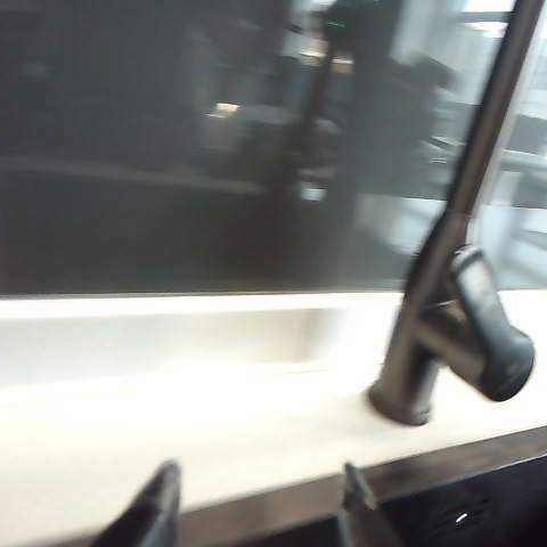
Operator: Tell me how far the end effector's fingertips are from the faucet. (in m) Tell me briefly.
Robot: It's 0.23 metres.
